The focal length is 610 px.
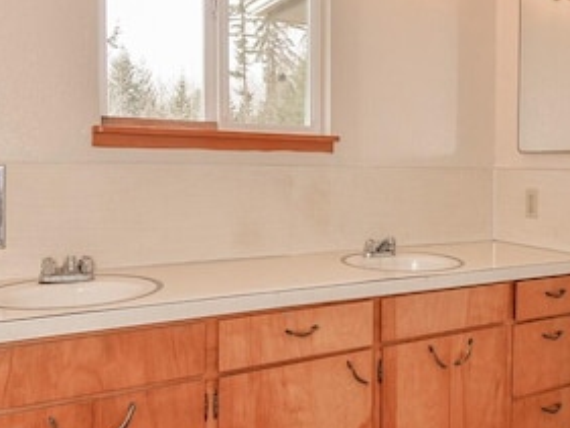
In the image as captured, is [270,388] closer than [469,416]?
Yes

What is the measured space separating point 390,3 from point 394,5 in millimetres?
21

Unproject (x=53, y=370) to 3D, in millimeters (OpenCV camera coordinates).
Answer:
(-514, 352, 1528)

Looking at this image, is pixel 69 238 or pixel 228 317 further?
pixel 69 238

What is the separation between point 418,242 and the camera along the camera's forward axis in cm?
259

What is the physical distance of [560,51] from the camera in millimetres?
2374

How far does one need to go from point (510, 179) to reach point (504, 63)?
0.54 m

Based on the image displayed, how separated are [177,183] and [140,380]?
2.45 feet

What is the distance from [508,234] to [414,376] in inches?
40.8

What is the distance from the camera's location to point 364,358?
6.14 ft

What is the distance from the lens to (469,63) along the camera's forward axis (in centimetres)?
267

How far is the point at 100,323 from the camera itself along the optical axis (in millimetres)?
1538

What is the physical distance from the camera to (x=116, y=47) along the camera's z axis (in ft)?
6.91

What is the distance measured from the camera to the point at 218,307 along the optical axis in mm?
1663

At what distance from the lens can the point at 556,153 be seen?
2.43m

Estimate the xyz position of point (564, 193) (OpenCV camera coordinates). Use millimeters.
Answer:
(1165, -83, 2401)

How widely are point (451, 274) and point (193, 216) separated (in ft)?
2.94

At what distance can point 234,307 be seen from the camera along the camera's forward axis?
1.68 meters

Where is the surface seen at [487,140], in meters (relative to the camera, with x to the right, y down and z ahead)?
(0.95, -0.34, 2.74)

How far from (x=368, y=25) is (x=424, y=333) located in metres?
1.25

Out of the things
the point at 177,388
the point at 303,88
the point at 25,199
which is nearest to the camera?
the point at 177,388

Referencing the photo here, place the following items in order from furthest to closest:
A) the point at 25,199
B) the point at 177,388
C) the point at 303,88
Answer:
the point at 303,88 > the point at 25,199 > the point at 177,388

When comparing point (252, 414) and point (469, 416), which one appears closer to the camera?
point (252, 414)
